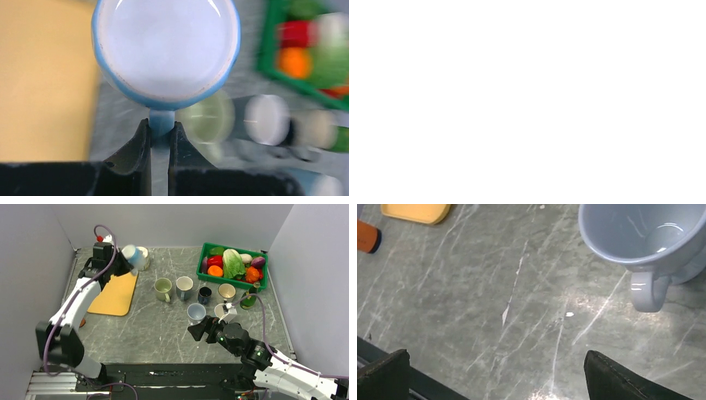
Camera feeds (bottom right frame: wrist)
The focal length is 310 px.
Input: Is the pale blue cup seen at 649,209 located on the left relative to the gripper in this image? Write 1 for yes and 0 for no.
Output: 0
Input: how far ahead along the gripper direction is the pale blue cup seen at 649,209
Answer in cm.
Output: approx. 14.4 cm
